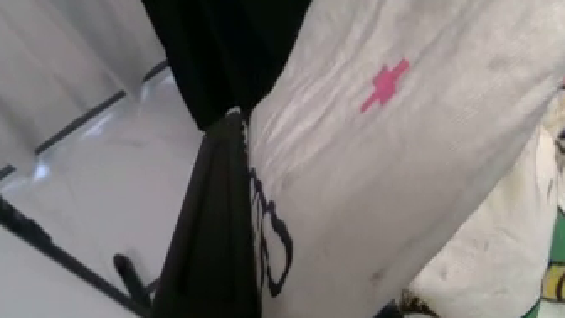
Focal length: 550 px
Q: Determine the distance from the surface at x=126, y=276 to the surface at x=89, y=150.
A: Close to 0.5 m.
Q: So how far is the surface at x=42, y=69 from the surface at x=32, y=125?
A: They're about 0.2 m apart.
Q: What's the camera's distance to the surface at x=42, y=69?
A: It's roughly 1.5 m from the lens.
